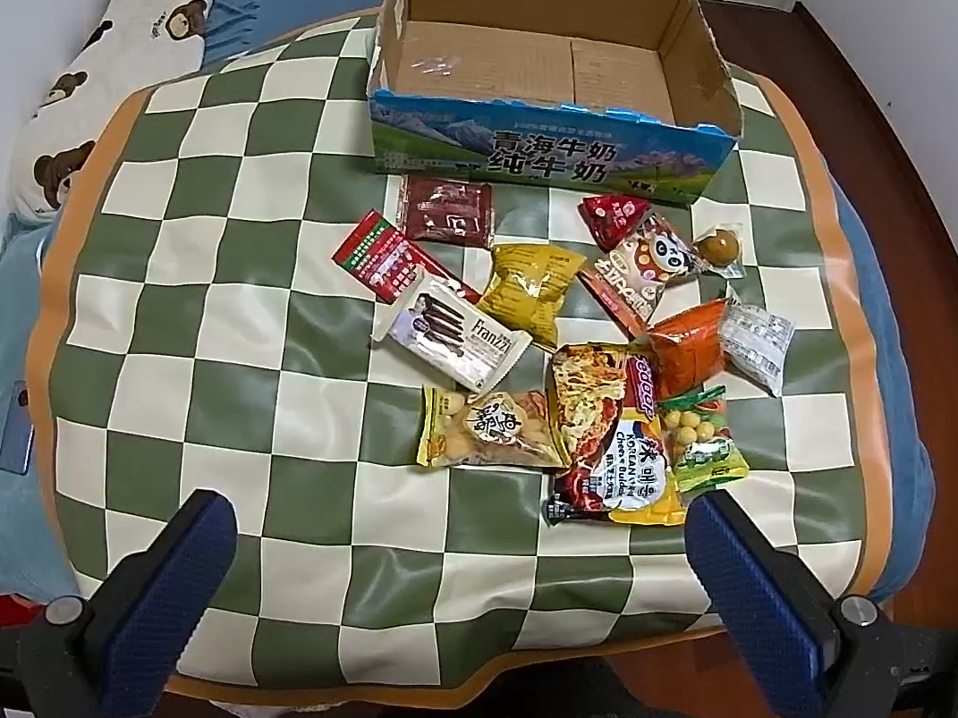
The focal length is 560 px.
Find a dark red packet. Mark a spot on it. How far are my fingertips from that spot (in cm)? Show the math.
Where the fingertips would meet: pixel (448, 478), depth ≈ 13.1 cm
Dark red packet: pixel (436, 208), depth ≈ 53.8 cm
Ahead = object depth - fingertip depth = 53.8 - 13.1 = 40.7 cm
Right of the fingertips ≈ -1.2 cm
Down from the fingertips ≈ -15.8 cm
Straight-line distance = √(ahead² + right² + down²) = √(40.7² + (-1.2)² + (-15.8)²) = 43.7 cm
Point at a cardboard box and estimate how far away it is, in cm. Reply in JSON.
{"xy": [506, 67], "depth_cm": 59.6}
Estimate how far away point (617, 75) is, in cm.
60.2
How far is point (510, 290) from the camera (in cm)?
50.7
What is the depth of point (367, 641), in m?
0.42
